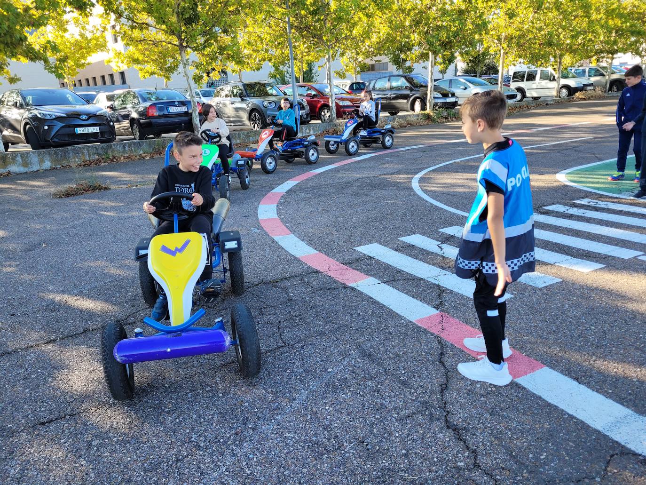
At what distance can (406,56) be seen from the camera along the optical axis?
66.8 ft

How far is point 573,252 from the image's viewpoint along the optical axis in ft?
17.1

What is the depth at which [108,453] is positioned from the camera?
2.56 metres

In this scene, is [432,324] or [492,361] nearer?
[492,361]

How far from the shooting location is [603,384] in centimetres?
292

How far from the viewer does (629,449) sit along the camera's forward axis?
2.39 metres

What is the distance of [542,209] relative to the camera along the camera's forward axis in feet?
22.6

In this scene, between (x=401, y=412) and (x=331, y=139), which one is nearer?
(x=401, y=412)

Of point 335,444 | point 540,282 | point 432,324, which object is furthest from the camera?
point 540,282

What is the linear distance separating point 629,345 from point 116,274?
15.8 feet

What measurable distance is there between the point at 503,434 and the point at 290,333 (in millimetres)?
1744

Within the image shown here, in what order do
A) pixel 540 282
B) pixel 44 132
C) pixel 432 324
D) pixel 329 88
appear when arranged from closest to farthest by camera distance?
pixel 432 324, pixel 540 282, pixel 44 132, pixel 329 88

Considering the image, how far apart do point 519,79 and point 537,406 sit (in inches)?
1208

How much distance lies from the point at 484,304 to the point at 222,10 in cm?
1402

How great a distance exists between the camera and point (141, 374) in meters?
3.29

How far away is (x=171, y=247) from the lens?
342cm

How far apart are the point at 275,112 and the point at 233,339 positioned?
14316mm

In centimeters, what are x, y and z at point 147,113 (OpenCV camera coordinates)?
(-544, -401, 1450)

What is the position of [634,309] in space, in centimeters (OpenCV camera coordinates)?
(256, 55, 386)

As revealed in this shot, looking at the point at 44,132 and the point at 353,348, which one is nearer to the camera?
the point at 353,348

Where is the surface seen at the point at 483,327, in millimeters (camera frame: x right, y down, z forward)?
(990, 523, 2893)

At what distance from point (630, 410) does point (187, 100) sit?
1500 cm

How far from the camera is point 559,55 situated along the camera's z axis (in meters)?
25.8
